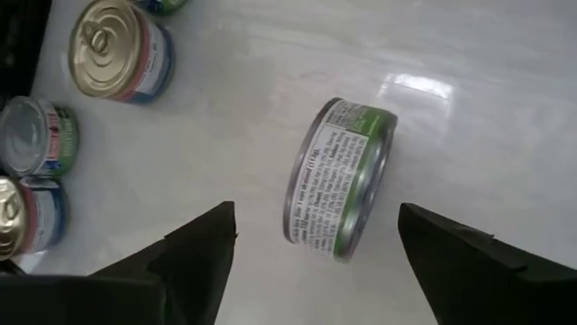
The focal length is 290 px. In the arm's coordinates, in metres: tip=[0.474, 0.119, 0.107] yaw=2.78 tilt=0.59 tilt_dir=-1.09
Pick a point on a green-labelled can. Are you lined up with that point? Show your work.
Green-labelled can: pixel (341, 181)
Spot straight below the gripper: (339, 205)
Error right in the image: about 0.000 m
Error up in the image: about 0.011 m
Image right, in the arm's axes = (cos(yaw), sin(yaw)) = (cos(2.78), sin(2.78)) = (-0.935, 0.354)
Image up, in the arm's axes = (-sin(yaw), cos(yaw)) = (-0.354, -0.935)
Move = error right * image right + error up * image up = 0.000 * (-0.935, 0.354) + 0.011 * (-0.354, -0.935) = (-0.004, -0.010) m
New position = tip + move = (0.474, 0.119) + (-0.004, -0.010) = (0.470, 0.109) m
Distance to move = sqrt((-0.004)^2 + (-0.010)^2) = 0.011 m
Lined up (within 0.02 m)? 0.011 < 0.02, so yes
